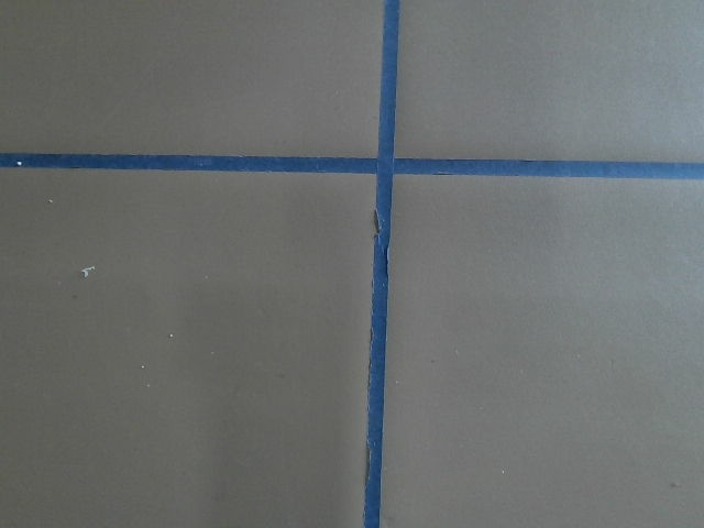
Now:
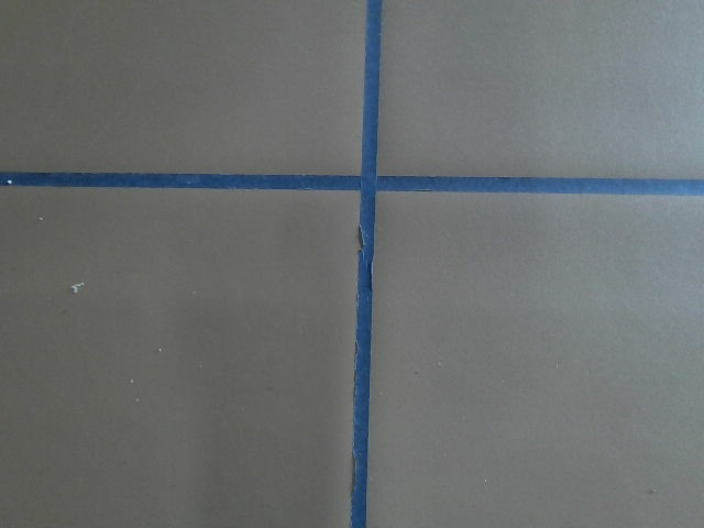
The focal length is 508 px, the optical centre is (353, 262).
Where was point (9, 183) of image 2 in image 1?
[18, 164]
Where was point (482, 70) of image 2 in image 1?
[504, 49]
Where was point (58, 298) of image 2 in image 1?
[68, 282]
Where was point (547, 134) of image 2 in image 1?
[571, 116]
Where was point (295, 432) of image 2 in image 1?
[308, 420]
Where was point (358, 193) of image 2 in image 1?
[374, 176]
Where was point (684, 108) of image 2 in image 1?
out of view
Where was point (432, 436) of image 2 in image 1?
[449, 425]
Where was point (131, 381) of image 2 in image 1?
[142, 366]
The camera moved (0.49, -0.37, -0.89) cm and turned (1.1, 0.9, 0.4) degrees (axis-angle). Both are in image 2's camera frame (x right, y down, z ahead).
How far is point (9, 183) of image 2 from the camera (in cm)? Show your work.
Same point in image 1: (18, 164)
Lens distortion: small
With the camera's turn undone = (18, 164) rotated by (-1.1, -0.9, -0.4) degrees = (7, 175)
Shift in y = 175 − 183 = -8 px, too small to triangulate
Depth by eye ≈ 35.8 cm
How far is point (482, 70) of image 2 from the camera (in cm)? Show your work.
Same point in image 1: (504, 49)
Lens distortion: small
With the camera's turn undone = (504, 49) rotated by (-1.1, -0.9, -0.4) degrees = (493, 60)
Shift in x = 493 − 482 = 11 px
Pixels from centre = 493 − 353 = 140 px
Depth = (focal length × move right − pixels from centre × move ahead) ÷ shift = (508 × 0.49 − 140 × (-0.89)) ÷ 11 = (248.92 − (-124.6)) ÷ 11 = 373.52 ÷ 11 = 34.0 cm
